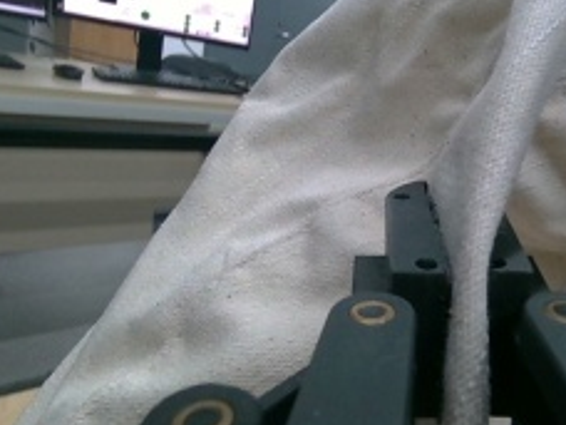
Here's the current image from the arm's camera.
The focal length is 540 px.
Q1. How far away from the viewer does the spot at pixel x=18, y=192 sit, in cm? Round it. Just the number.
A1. 142

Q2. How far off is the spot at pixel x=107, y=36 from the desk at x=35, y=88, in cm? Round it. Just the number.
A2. 91

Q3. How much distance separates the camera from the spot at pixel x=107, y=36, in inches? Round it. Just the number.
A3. 85

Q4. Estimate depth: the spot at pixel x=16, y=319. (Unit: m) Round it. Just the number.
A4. 1.73

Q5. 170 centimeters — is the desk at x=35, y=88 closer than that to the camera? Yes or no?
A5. Yes.

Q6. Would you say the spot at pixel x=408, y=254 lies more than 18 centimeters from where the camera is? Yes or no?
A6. No.

